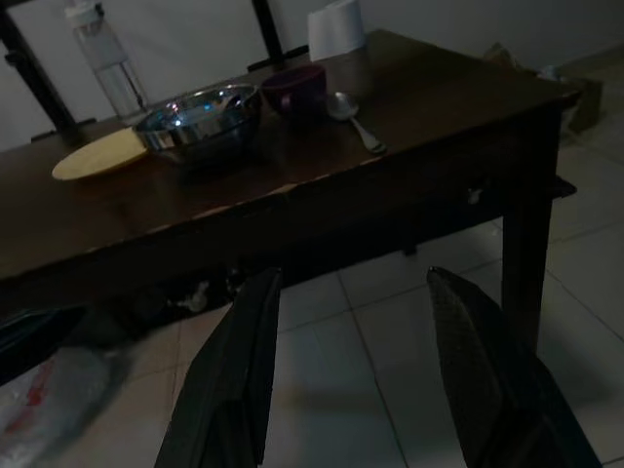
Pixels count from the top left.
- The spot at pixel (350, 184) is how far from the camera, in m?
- around 0.414 m
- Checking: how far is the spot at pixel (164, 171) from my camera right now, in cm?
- around 55.0 cm
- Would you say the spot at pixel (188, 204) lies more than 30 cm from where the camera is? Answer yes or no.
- yes
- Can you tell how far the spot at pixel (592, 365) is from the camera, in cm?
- around 87.2 cm
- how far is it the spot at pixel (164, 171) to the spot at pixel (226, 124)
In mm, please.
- around 141 mm
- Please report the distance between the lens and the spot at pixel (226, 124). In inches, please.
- around 18.3 in
